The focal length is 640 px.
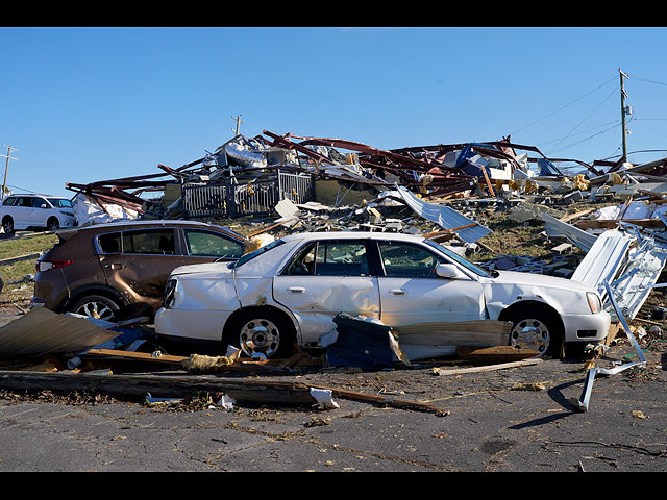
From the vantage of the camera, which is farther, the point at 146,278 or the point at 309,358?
the point at 146,278

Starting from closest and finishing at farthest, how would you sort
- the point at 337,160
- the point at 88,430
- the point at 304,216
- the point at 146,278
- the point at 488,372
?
the point at 88,430 → the point at 488,372 → the point at 146,278 → the point at 304,216 → the point at 337,160

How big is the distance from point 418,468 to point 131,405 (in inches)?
114

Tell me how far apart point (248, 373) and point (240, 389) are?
952mm

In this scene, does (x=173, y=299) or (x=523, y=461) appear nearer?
(x=523, y=461)

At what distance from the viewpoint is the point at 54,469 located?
427 cm

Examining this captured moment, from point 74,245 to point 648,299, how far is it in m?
8.74

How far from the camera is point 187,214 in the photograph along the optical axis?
20.5 metres

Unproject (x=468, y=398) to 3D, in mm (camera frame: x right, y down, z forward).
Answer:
(1246, 1371, 5906)

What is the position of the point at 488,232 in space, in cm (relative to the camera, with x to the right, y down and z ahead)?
(334, -37, 1380)

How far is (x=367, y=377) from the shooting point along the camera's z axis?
21.5ft

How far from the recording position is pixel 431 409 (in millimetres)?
5480

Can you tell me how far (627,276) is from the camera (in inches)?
385

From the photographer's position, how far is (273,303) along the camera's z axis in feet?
23.4

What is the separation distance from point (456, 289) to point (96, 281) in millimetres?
4891

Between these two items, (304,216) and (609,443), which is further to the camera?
(304,216)

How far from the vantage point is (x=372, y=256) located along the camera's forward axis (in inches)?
290

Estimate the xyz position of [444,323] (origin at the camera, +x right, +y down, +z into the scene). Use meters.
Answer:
(1.22, 0.81, 7.03)

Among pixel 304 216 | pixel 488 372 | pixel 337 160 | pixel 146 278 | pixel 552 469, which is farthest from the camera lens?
pixel 337 160

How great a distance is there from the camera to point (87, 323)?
730cm

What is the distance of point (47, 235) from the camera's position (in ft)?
75.0

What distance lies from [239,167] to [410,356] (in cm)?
1585

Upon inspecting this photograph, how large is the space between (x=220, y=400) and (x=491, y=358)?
3010 millimetres
